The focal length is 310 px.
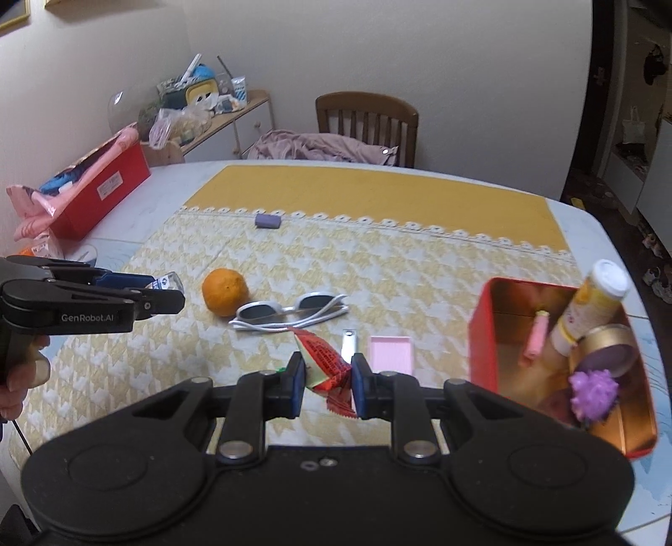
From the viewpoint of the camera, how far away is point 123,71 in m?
0.688

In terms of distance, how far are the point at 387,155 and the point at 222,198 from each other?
56.0 cm

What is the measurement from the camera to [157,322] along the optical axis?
1.159 feet

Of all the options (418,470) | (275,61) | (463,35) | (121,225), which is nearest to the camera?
(418,470)

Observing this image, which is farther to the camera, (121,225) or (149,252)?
(121,225)

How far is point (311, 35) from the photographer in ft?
2.956

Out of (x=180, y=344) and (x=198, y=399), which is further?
(x=180, y=344)

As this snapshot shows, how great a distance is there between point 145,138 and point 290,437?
851mm

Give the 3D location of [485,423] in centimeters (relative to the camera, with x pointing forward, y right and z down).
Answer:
(6.3, 3.7, 3.2)

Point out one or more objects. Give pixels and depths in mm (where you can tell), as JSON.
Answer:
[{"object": "open red box", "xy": [482, 331], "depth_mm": 257}, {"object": "yellow bottle", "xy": [588, 303], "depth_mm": 214}, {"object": "nail clipper", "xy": [348, 342], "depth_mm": 307}, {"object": "purple spiky ball", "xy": [594, 395]}, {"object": "red snack packet", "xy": [325, 363]}, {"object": "gold tin", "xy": [608, 348]}]

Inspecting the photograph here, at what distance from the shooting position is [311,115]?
1.157 metres

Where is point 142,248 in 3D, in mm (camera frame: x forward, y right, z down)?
(471, -323, -67)

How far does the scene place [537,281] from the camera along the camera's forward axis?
34.9 centimetres

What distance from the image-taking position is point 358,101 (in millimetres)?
1013

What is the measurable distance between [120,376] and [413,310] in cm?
35.0

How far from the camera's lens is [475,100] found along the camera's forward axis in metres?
0.929

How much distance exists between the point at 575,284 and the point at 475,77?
950 millimetres

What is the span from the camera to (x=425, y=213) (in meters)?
0.459
